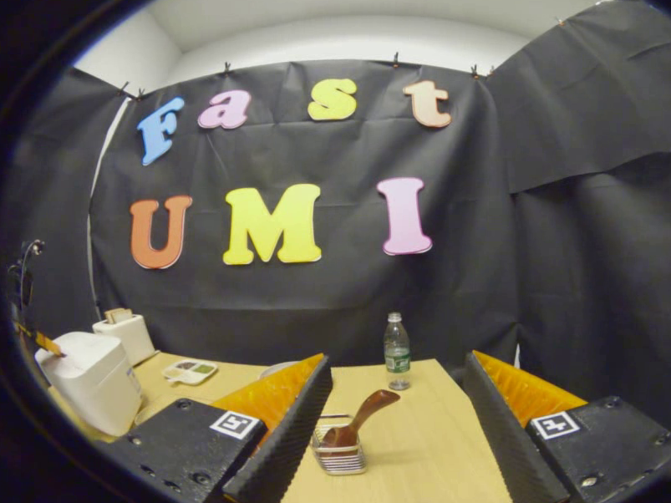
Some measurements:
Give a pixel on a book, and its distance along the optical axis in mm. can't see any book
What's the depth to point [350, 169]? approximately 917 millimetres
Find a wooden spoon. Give the pixel, then the depth in mm. [360, 419], 311 millimetres
Point to a small dish. [190, 371]
